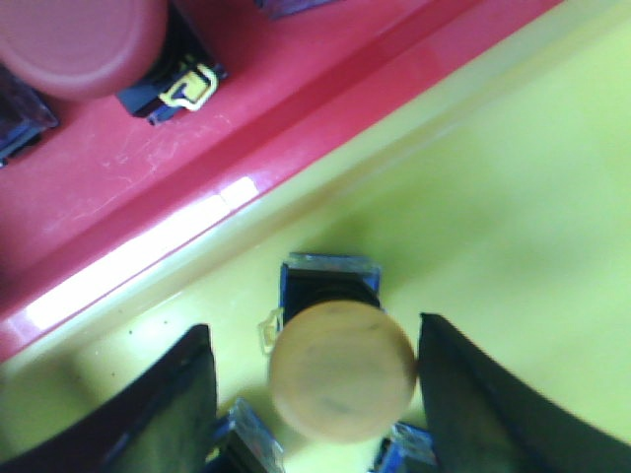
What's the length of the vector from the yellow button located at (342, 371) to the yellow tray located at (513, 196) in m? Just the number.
0.112

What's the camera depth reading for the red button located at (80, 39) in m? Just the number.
0.105

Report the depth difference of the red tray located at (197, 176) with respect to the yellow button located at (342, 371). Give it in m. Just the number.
0.046

